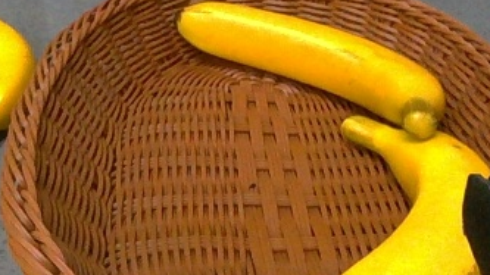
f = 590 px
- the slim banana located at (x=327, y=58) span across: 3.8 cm
- object length the slim banana located at (x=327, y=58): 17.4 cm
- the slim banana located at (x=327, y=58) vs the wicker basket located at (x=186, y=190) closest: the wicker basket
